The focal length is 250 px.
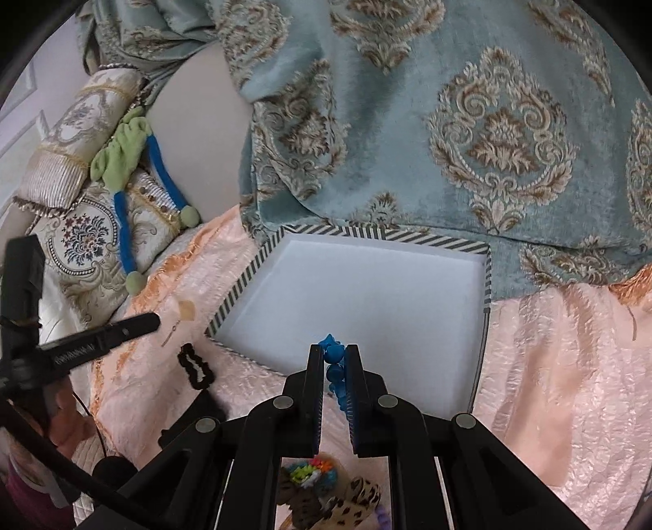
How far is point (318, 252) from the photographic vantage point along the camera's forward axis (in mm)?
389

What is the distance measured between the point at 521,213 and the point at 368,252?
0.759 feet

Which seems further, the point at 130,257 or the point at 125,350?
the point at 130,257

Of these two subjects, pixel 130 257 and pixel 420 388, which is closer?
pixel 420 388

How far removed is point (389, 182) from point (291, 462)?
37.9cm

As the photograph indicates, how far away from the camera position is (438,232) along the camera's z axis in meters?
0.320

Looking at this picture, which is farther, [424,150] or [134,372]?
[134,372]

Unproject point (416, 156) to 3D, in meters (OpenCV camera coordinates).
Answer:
(0.121, -0.182, 0.296)

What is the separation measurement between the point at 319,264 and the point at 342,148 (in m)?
0.180

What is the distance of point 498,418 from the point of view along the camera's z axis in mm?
177

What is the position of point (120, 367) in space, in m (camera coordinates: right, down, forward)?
(-0.425, 0.160, 0.364)

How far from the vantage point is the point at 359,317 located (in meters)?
0.299

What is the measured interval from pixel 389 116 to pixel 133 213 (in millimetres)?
748

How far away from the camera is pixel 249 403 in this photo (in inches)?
10.28

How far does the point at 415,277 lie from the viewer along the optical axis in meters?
0.310

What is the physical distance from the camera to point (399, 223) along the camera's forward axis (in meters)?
0.349

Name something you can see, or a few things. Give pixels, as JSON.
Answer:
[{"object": "blue bead bracelet", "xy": [336, 363]}, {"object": "black scrunchie-like band", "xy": [194, 365]}, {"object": "green-and-blue plush", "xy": [122, 162]}]

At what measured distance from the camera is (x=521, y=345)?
21.1 cm
